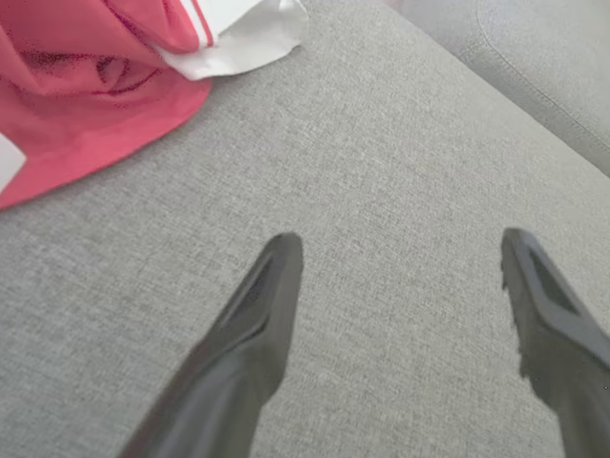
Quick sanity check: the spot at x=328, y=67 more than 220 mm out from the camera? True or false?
true
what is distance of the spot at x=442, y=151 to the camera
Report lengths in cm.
about 29.2 cm
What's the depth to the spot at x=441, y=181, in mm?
about 275 mm
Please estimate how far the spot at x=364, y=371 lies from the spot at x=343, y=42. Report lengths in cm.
about 20.4 cm
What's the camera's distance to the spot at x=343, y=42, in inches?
about 12.2 in
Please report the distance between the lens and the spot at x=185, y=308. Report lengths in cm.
about 17.8 cm
